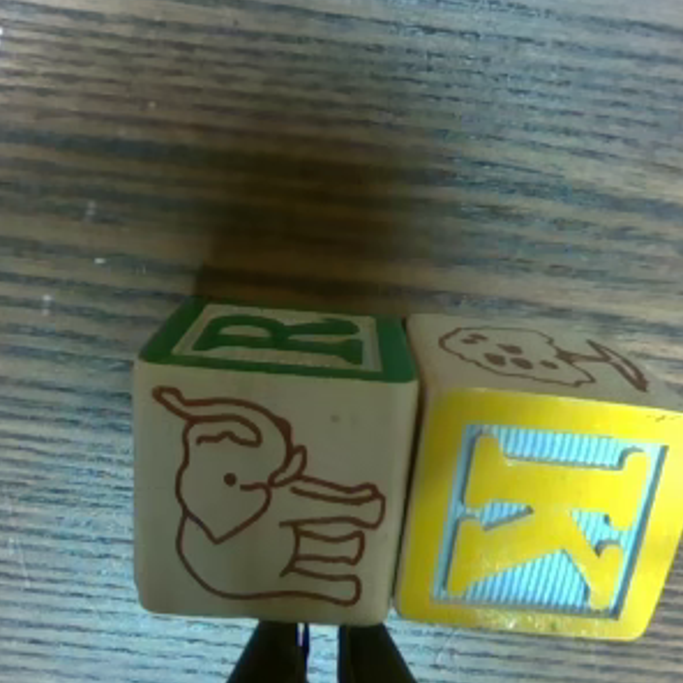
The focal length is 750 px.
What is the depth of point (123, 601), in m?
0.120
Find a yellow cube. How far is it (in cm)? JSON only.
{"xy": [564, 444], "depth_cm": 8.0}
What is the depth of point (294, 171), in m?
0.099
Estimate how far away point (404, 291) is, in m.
0.105
